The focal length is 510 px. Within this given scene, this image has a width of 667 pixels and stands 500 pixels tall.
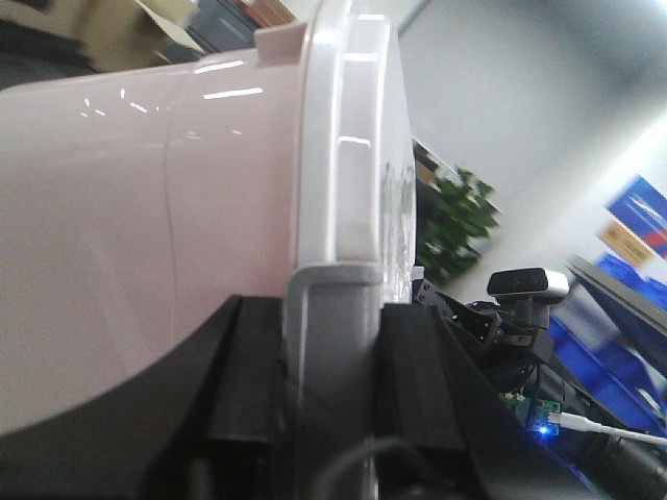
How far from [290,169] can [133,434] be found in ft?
0.25

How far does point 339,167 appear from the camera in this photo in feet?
0.36

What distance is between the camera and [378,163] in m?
0.11

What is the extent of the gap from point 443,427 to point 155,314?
9.1 cm

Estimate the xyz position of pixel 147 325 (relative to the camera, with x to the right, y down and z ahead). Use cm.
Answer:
(-4.8, 2.7, 14.4)

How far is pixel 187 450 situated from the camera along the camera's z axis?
71 millimetres

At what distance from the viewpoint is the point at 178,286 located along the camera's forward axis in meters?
0.14

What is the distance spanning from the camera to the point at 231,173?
0.13m

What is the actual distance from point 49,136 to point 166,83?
1.50 inches

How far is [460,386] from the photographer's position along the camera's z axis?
0.09 meters

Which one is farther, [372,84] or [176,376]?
[372,84]

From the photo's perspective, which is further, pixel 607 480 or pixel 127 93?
pixel 607 480

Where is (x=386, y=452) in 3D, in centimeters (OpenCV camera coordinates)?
(1.0, 3.6, 8.3)

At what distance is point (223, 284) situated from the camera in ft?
0.44

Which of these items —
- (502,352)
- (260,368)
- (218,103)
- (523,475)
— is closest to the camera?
(523,475)

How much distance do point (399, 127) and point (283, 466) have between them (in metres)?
0.12

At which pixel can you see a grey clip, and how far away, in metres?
(330, 345), 0.100 metres

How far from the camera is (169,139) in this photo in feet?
0.46

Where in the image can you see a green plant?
[459,215]

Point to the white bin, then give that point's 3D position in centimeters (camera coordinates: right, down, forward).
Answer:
(126, 207), at (-5.4, -0.5, 14.3)
